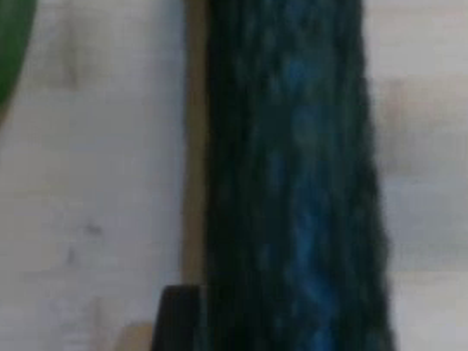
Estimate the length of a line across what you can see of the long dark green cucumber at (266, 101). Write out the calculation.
Actual size ≈ 3.3 cm
Edges: (209, 106), (367, 94)
Size in the image = sqrt((367 - 209)^2 + (106 - 94)^2) = 158 px
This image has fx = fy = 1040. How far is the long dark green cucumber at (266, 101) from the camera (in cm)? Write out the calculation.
Depth = focal length * actual size / size in the image = 1040 * 3.3 / 158 = 21.7 cm
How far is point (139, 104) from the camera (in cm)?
24.6
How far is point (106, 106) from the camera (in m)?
0.245
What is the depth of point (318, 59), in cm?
21.3
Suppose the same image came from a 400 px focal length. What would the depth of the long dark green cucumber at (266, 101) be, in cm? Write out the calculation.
Depth = focal length * actual size / size in the image = 400 * 3.3 / 158 = 8.4 cm
